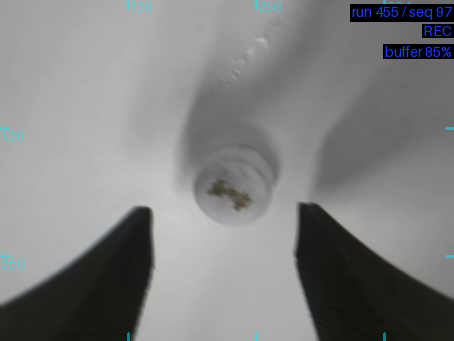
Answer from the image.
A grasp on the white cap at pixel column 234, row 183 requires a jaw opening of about 2.8 centimetres.
